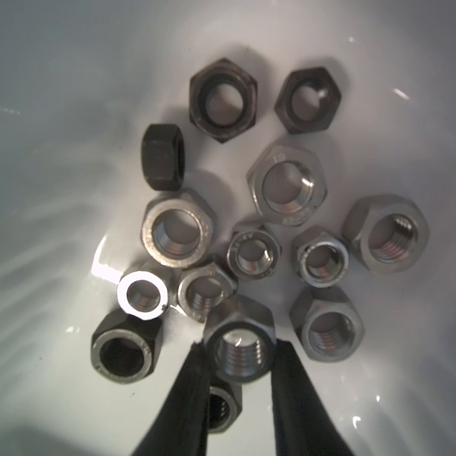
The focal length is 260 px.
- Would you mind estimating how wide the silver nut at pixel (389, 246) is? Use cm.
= 3.0
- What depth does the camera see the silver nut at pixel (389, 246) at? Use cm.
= 9.8
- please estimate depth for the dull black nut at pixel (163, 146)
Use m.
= 0.078
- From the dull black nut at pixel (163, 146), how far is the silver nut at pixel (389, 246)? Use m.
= 0.089
